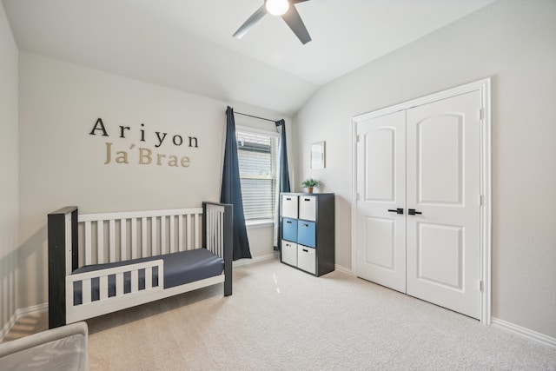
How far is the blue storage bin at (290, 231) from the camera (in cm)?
339.3
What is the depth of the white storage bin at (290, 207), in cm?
339.6
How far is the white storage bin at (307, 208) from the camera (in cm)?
313.1
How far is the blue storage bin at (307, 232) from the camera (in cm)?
313.7
